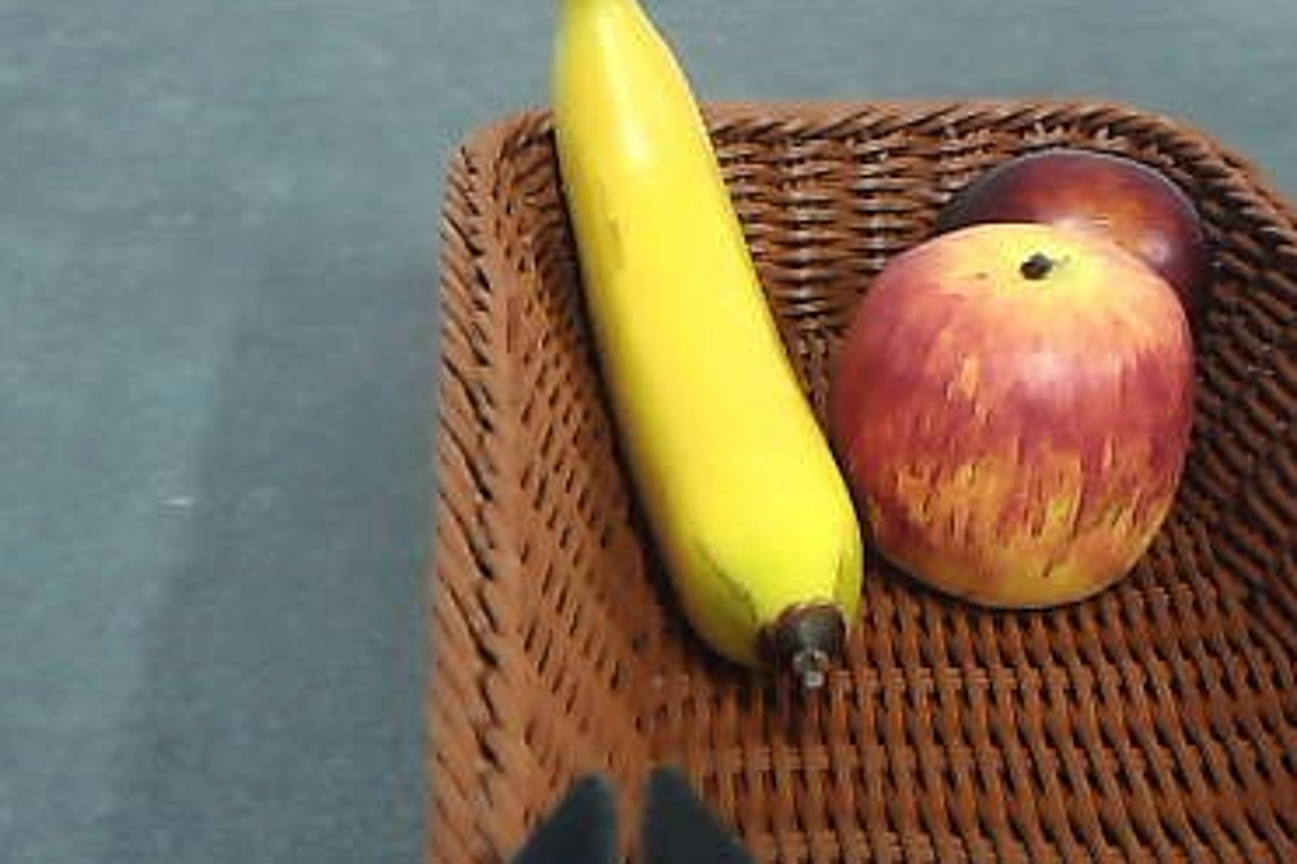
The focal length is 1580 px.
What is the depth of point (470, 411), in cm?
28.8
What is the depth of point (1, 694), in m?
0.311
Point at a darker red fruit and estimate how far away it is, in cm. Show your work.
Location: (1092, 204)
Edges: (983, 175), (1204, 252)
Size in the image = sqrt((1204 - 983)^2 + (252 - 175)^2) = 234 px
Physical size ≈ 5.2 cm
Distance from the camera = focal length * physical size / size in the image = 1580 * 5.2 / 234 = 35.1 cm
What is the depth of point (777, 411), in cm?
30.6
